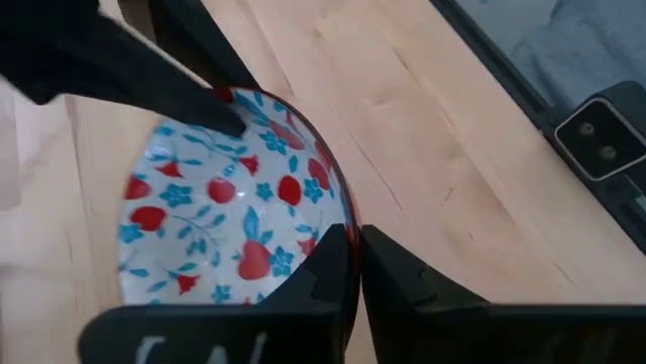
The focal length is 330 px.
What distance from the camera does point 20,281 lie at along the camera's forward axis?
0.234m

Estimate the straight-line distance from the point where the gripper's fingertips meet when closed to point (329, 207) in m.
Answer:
0.022

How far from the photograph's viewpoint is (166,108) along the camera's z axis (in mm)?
115

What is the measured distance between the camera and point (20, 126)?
289 millimetres

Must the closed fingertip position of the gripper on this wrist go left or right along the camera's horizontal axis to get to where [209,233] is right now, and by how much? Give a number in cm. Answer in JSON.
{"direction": "left", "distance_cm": 6.3}

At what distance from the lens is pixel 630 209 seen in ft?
0.656

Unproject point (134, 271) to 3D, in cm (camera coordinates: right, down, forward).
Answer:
(-8.2, 3.7, 13.9)

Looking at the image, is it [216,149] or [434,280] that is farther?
[216,149]

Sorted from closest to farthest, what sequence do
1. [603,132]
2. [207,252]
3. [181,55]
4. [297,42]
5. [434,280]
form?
[434,280], [181,55], [207,252], [603,132], [297,42]

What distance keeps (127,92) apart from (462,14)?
28.8 cm

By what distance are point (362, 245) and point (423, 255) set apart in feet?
0.453

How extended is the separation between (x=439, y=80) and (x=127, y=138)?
0.265 m

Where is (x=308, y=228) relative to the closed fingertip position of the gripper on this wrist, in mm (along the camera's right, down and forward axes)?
(-17, -2, 25)

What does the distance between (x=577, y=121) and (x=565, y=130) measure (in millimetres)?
11

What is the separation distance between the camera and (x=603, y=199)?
20.8cm

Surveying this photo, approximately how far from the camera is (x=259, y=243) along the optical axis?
14.4cm

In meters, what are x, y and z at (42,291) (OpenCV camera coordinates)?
(-0.200, 0.075, 0.229)

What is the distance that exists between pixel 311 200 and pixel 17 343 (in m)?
0.238

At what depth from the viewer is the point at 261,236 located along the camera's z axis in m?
0.144

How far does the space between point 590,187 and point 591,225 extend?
0.087 feet

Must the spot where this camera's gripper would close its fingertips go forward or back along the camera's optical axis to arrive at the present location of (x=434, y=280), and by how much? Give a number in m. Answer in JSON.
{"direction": "back", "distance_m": 0.043}

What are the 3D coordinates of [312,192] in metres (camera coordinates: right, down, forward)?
(-0.005, 0.003, 0.133)

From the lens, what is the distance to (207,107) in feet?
0.388

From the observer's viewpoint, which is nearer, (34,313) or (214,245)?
(214,245)

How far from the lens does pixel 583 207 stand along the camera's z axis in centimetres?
21.9

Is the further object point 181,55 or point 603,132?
point 603,132

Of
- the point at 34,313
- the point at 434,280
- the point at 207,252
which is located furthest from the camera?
the point at 34,313
